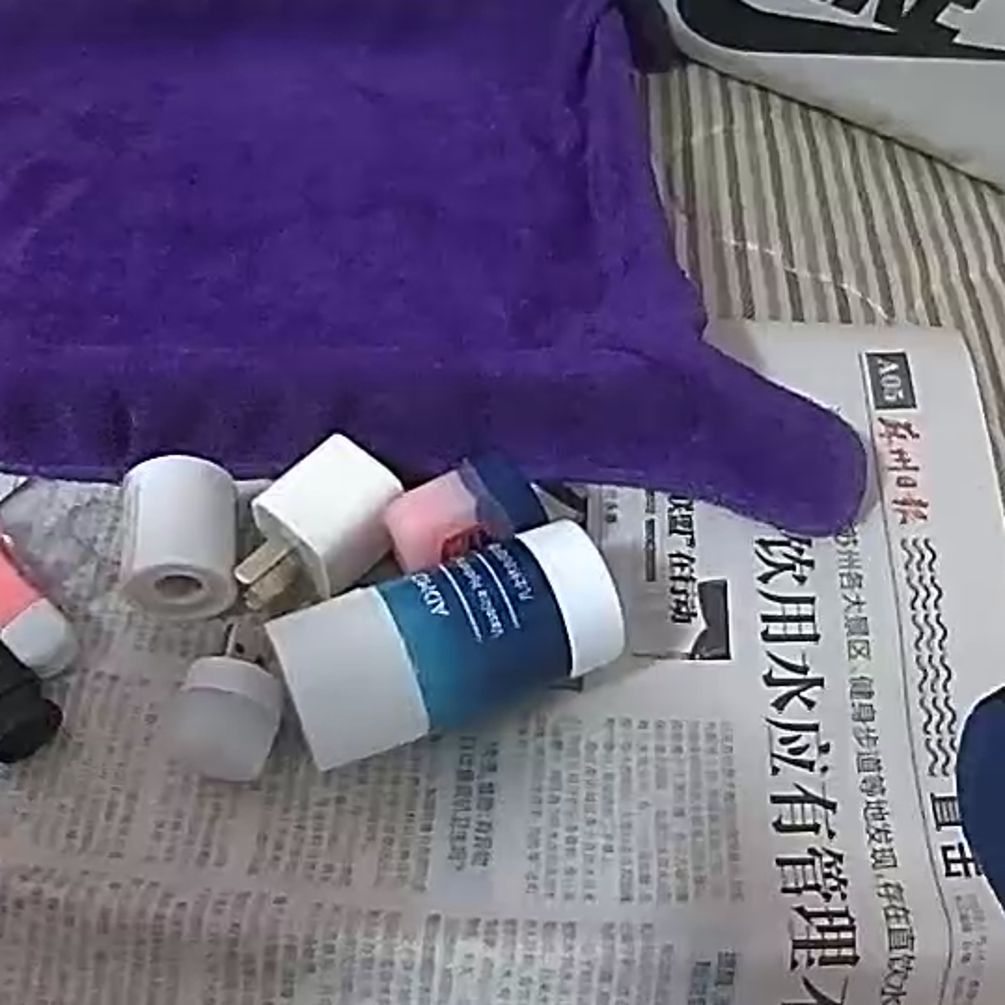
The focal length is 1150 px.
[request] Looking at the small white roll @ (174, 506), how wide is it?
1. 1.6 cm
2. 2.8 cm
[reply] 2
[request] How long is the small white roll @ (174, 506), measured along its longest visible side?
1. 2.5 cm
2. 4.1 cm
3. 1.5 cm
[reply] 2
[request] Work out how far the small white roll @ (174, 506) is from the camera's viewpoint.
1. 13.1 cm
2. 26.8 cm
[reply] 2
